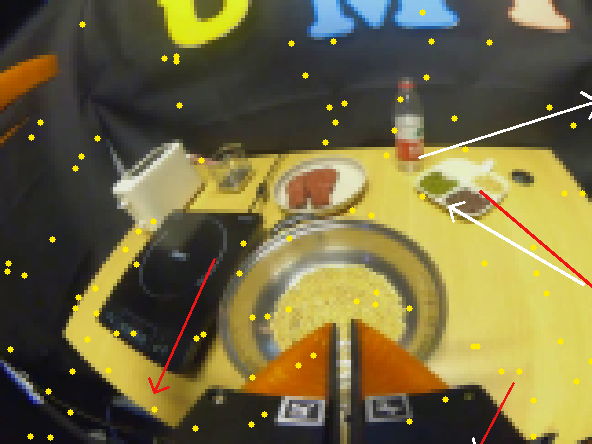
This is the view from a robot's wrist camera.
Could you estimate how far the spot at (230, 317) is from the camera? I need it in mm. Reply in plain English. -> The distance from the camera to the spot at (230, 317) is 306 millimeters.
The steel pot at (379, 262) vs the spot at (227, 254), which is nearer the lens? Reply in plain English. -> When the steel pot at (379, 262) and the spot at (227, 254) are compared by distance to the camera, the closer is the steel pot at (379, 262).
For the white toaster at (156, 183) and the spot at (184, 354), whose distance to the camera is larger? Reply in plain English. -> Given the white toaster at (156, 183) and the spot at (184, 354), the farther one from the lens is the white toaster at (156, 183).
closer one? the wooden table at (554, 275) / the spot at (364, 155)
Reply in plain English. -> Of the two, the wooden table at (554, 275) and the spot at (364, 155), the one nearest the camera is the wooden table at (554, 275).
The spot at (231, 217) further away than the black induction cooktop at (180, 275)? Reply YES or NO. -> YES
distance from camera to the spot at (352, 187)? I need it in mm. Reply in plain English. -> The z-distance from the camera to the spot at (352, 187) is 542 millimeters.
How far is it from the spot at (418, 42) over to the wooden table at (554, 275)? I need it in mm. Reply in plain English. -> The distance from the spot at (418, 42) to the wooden table at (554, 275) is 568 millimeters.
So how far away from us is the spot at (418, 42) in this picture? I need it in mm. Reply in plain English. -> In camera coordinates, the spot at (418, 42) has a depth of 400 millimeters.
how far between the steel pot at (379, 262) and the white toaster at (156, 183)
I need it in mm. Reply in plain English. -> The 3D distance between the steel pot at (379, 262) and the white toaster at (156, 183) comes to 511 millimeters.
